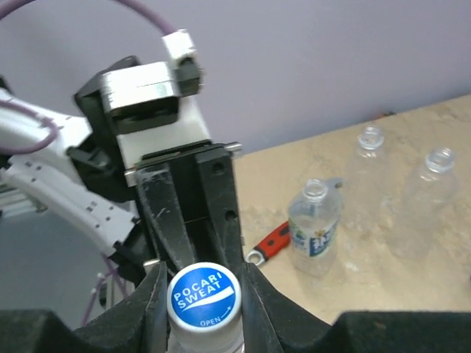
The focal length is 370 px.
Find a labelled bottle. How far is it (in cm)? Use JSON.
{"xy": [315, 207], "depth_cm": 50.2}
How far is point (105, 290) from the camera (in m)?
0.669
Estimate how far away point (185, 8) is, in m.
0.639
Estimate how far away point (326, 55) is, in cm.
73.9
